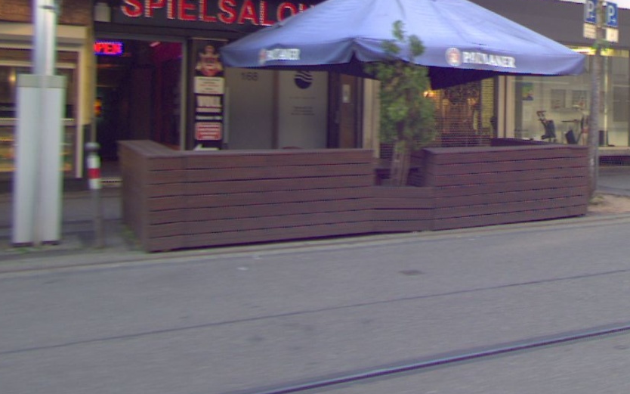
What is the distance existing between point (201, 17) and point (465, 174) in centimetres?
606

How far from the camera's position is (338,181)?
350 inches

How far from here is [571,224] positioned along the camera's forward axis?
367 inches

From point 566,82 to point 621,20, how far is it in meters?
1.94

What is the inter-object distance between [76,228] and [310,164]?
9.03ft

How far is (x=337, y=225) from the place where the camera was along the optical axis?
29.4 feet

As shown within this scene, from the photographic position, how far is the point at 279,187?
28.3 feet

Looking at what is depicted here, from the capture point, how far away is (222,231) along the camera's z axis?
335 inches

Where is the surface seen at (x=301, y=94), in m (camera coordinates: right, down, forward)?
(-0.25, -1.90, 14.57)

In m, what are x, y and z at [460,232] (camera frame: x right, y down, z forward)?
(1.73, 0.43, 8.86)

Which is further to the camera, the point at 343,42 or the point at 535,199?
the point at 535,199

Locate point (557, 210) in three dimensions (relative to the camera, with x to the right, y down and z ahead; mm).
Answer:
(3322, 219, 9936)

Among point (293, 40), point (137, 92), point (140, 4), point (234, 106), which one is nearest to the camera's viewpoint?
point (293, 40)

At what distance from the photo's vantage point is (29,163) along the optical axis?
8362 mm

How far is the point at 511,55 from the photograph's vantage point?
980 cm

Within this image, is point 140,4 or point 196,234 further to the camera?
point 140,4

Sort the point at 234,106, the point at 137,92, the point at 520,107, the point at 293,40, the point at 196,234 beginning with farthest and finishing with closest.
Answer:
the point at 137,92 > the point at 520,107 > the point at 234,106 > the point at 293,40 > the point at 196,234

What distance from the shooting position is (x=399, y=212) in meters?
9.15

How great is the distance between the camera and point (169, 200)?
8199mm

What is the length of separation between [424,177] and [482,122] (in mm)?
6847

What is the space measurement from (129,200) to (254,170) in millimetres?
1292

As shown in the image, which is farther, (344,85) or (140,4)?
(344,85)

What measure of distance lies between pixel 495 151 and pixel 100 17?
23.0 ft
